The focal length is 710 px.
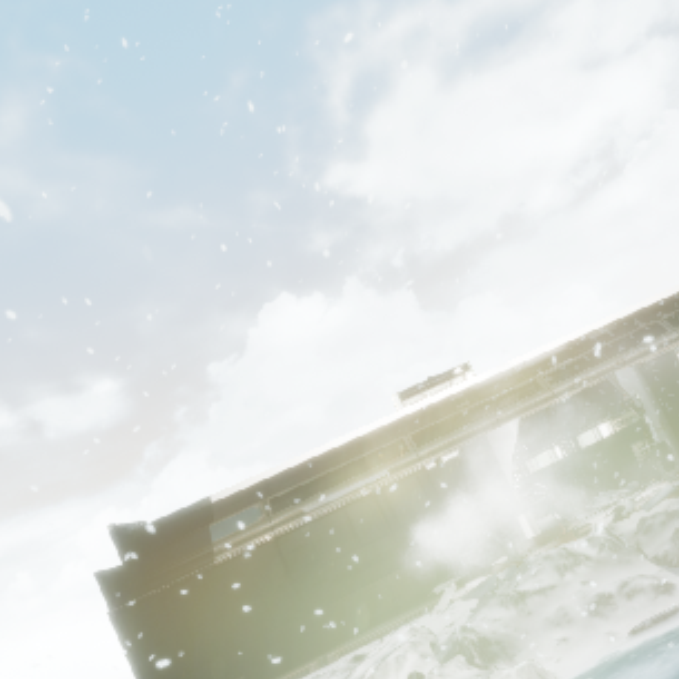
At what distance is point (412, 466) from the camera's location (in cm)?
1606

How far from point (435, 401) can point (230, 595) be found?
7308mm

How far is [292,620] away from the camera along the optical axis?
15042mm

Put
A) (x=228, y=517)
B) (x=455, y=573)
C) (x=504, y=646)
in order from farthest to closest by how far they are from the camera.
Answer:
1. (x=228, y=517)
2. (x=455, y=573)
3. (x=504, y=646)

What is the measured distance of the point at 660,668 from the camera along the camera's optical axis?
7887 mm

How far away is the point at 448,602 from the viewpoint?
1372 centimetres

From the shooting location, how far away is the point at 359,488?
52.7 ft

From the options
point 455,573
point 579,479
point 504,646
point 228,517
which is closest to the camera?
point 504,646

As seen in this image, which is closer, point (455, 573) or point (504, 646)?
point (504, 646)

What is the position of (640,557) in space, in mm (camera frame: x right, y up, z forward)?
(5072, -3716, 10984)

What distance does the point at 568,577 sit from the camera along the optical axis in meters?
10.9

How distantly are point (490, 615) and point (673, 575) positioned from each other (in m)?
2.94

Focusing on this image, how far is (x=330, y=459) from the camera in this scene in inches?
725

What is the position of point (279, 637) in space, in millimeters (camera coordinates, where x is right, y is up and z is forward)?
(-1218, -6390, 14966)

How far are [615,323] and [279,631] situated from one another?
11.9 metres

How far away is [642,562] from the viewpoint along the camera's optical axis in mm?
10797

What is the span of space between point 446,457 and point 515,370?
4201 mm

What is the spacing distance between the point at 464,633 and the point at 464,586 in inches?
161

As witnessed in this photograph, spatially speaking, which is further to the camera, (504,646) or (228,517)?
(228,517)

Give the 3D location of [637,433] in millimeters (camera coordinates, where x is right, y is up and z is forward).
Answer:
(10636, -3364, 23677)

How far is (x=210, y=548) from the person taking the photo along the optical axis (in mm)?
16197

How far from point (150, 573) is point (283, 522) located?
120 inches

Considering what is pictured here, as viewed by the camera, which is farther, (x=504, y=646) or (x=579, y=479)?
(x=579, y=479)
